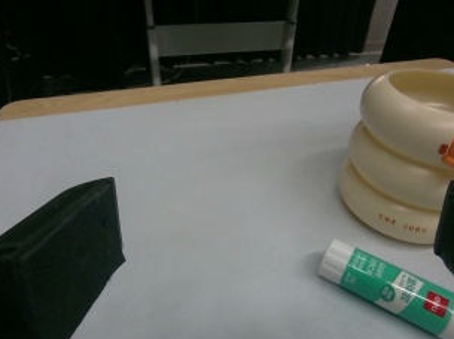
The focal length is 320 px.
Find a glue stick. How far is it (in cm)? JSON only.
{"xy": [447, 314], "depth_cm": 16.8}
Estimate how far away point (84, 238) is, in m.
0.07
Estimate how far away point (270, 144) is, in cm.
32.8
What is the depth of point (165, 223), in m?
0.23
